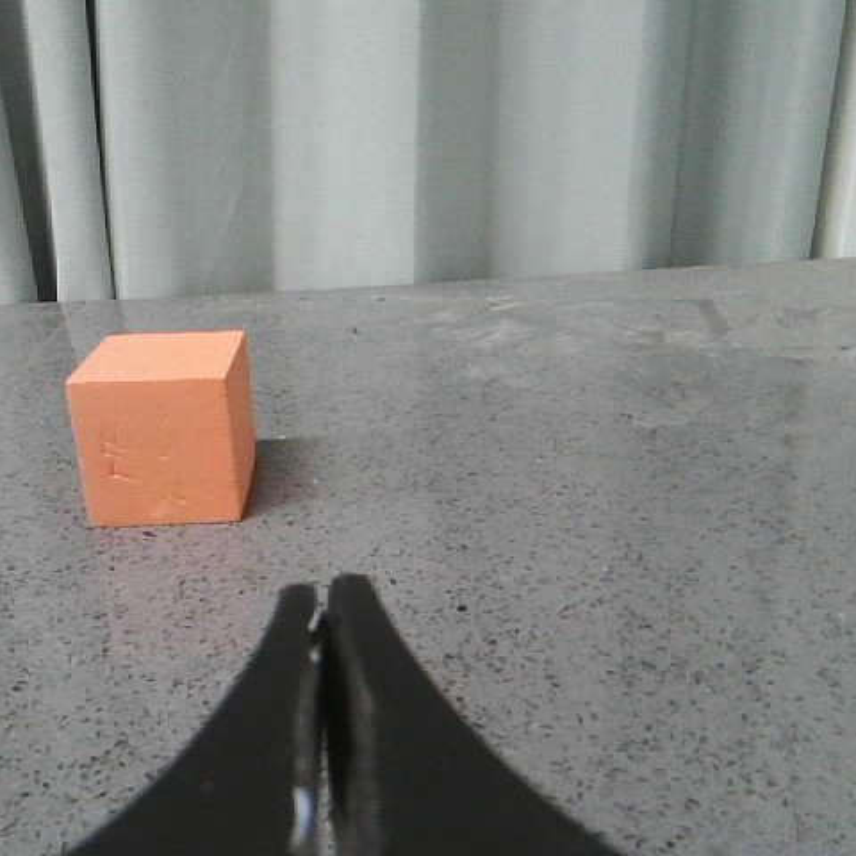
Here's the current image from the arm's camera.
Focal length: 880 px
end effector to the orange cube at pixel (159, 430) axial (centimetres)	20.8
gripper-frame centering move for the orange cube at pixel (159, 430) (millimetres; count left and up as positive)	[66, -53]
